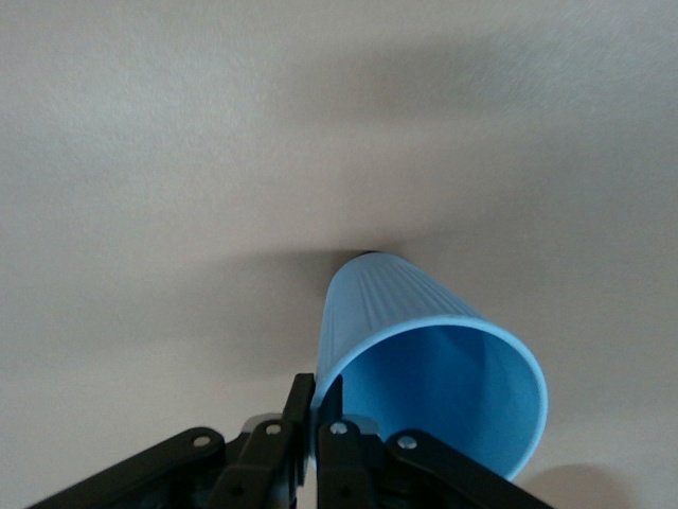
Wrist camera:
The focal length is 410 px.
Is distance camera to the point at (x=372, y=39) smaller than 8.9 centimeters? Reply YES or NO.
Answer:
NO
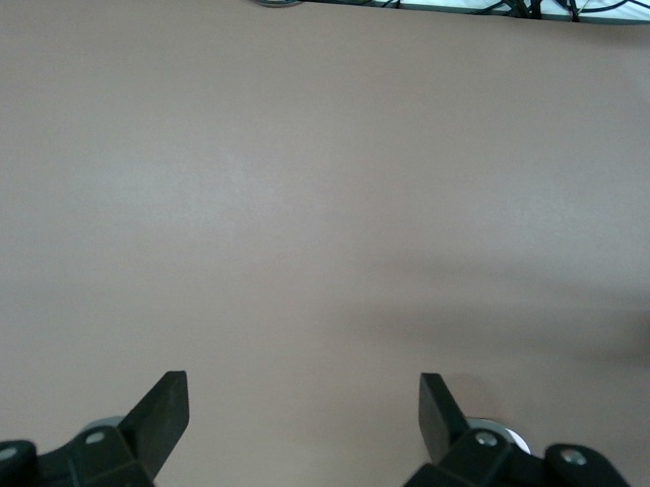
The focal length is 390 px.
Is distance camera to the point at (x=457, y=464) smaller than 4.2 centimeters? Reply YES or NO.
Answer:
NO
